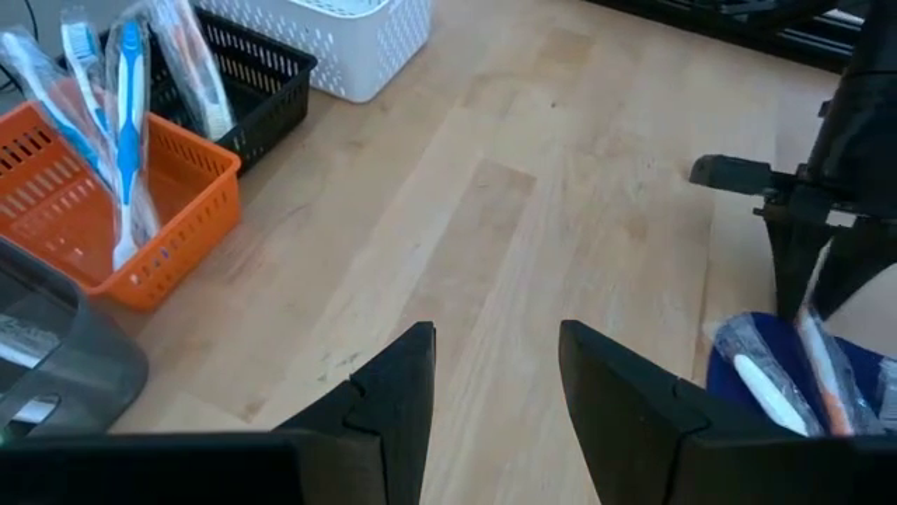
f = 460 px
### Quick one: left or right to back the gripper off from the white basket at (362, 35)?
right

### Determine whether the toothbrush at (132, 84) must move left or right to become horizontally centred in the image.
right

